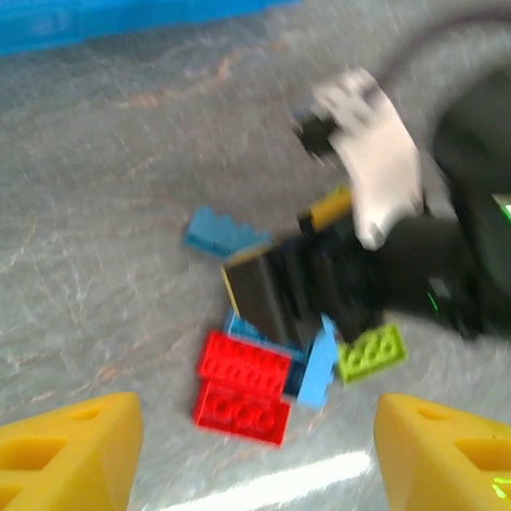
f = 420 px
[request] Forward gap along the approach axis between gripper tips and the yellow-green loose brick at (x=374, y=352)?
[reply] around 8.2 inches
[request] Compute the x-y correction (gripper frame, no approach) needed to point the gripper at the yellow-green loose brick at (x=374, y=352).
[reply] 3.8 inches right / 5.9 inches down
